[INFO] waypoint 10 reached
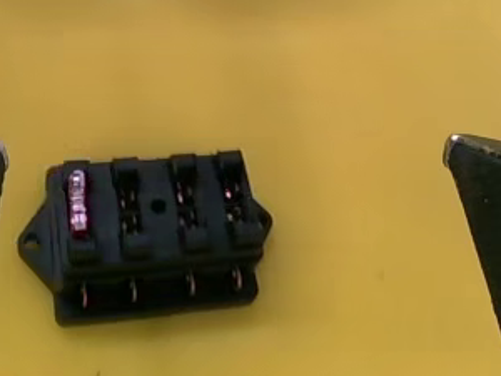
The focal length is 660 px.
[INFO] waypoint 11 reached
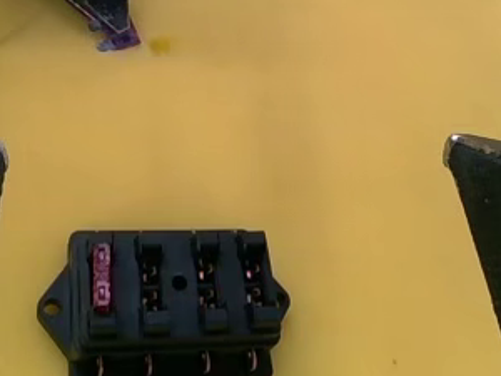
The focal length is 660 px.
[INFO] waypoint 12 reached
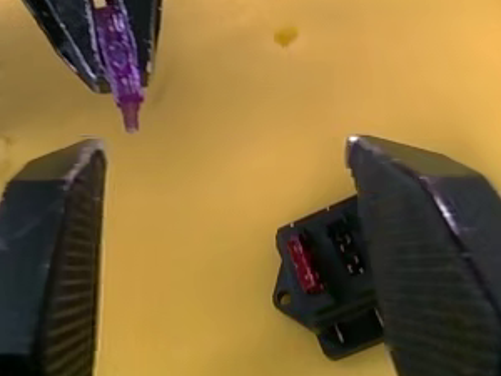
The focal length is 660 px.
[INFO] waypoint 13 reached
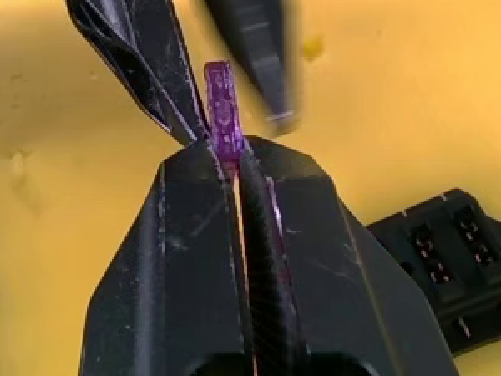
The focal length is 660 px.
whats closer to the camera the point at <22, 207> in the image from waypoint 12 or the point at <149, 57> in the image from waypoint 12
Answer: the point at <22, 207> in the image from waypoint 12
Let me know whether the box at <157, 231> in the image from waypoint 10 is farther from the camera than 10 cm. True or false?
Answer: true
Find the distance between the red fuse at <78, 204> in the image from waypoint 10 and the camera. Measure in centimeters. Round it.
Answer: roughly 19 cm
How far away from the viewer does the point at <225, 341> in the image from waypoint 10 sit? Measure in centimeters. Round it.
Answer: roughly 22 cm
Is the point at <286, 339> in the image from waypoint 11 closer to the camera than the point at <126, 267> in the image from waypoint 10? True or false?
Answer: false
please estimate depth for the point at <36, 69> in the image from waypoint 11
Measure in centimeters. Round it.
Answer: roughly 26 cm
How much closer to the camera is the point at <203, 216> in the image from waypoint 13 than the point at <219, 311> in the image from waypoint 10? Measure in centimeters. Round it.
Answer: 15 cm
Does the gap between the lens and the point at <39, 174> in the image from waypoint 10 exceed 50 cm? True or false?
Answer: false
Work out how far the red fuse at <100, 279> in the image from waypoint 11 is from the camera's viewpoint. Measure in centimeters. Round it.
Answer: roughly 20 cm
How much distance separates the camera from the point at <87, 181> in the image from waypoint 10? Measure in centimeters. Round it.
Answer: roughly 20 cm
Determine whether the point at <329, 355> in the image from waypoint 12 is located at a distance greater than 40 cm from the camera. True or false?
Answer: false
